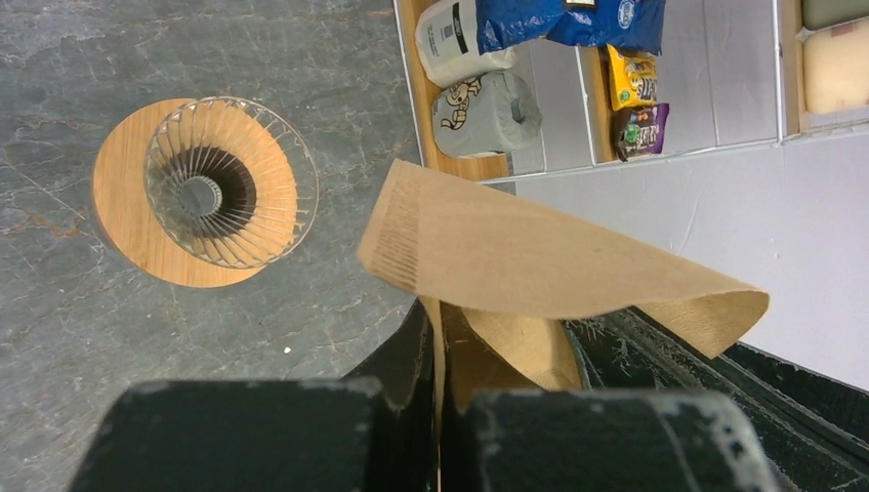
How much jaw opening does the grey packet require? Report lengths in inches. Answer: 4.0
distance camera the grey packet
Report lengths in inches. Answer: 21.9
From the image, estimate how long the grey packet really is. Report lengths in inches. Answer: 5.7
